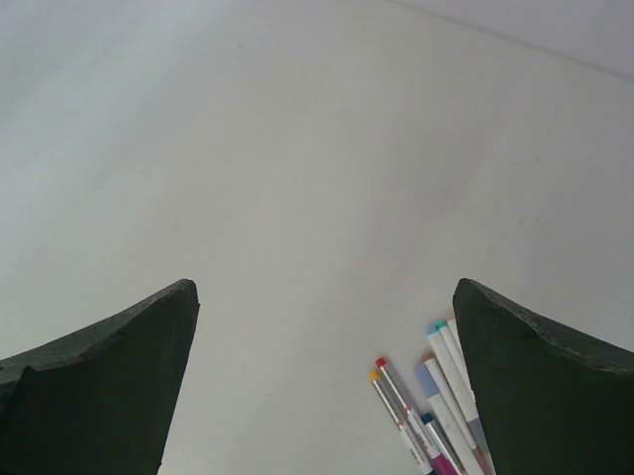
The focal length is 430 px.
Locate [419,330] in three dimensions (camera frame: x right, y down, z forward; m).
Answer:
(0.106, 0.095, 0.436)

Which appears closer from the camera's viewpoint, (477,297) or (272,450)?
(477,297)

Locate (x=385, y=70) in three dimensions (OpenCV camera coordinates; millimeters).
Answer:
(95, -230, 584)

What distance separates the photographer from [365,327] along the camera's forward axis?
44.1 cm

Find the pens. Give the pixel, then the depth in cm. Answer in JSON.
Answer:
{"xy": [437, 402], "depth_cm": 39.7}

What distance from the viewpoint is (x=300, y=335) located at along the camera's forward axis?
1.448 ft

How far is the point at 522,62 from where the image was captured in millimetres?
577

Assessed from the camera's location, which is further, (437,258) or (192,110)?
(192,110)

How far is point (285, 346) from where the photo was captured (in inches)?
17.24

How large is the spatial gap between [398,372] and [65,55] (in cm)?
63.4

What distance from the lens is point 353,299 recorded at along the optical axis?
454 mm

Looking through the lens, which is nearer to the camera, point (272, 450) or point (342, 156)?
point (272, 450)

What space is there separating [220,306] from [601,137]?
505mm

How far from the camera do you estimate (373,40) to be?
61.0 centimetres

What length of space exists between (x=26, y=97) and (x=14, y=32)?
0.461 ft

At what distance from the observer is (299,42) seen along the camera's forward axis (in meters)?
0.615

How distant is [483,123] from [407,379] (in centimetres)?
33.5

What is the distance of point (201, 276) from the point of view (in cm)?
47.5
